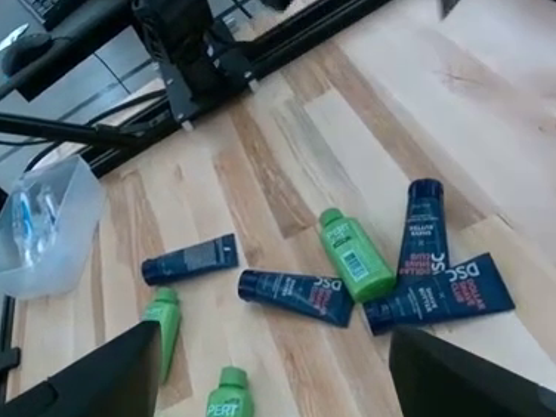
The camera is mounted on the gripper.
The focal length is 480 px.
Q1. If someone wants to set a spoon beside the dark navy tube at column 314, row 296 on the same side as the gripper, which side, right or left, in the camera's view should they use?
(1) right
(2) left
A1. 2

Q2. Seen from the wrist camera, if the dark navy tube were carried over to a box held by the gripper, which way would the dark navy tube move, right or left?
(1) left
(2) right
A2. 1

